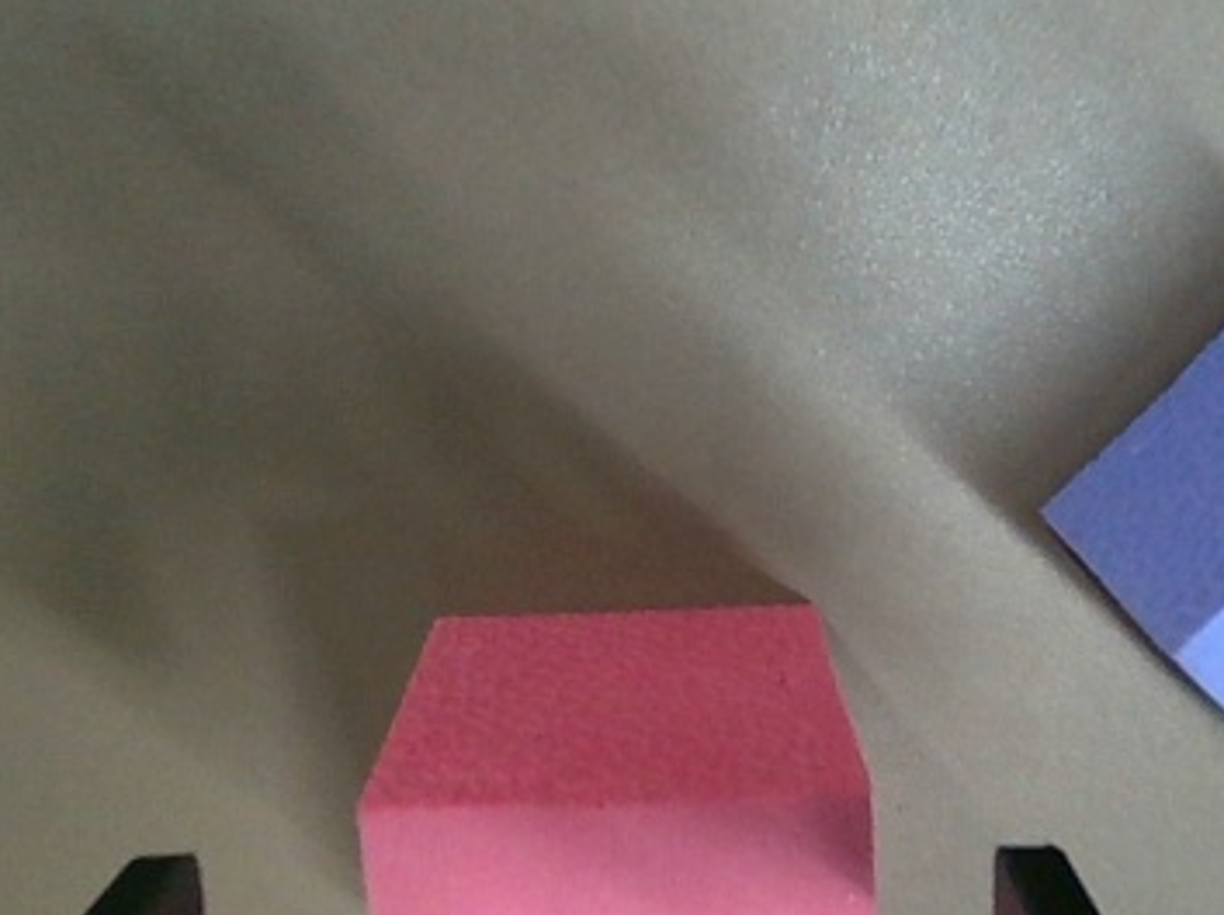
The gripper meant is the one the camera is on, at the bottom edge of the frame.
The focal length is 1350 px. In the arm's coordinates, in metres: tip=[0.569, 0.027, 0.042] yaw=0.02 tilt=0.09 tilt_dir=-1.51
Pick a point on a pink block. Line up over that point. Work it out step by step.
Pink block: pixel (618, 854)
Where the gripper would land: (602, 871)
Gap right in the picture ≈ 0.002 m
Gap up in the picture ≈ 0.006 m
Picture right, in the arm's axes = (cos(yaw), sin(yaw)) = (cos(0.02), sin(0.02)) = (1.000, 0.020)
Picture up, in the arm's axes = (-sin(yaw), cos(yaw)) = (-0.020, 1.000)
Move = gap right × picture right + gap up × picture up = 0.002 × (1.000, 0.020) + 0.006 × (-0.020, 1.000) = (0.002, 0.006) m
Target = tip + move = (0.569, 0.027) + (0.002, 0.006) = (0.571, 0.033) m
Length of the move = √(0.002² + 0.006²) = 0.006 m
Lined up before moving (within 0.02 m)? 0.006 < 0.02, so yes
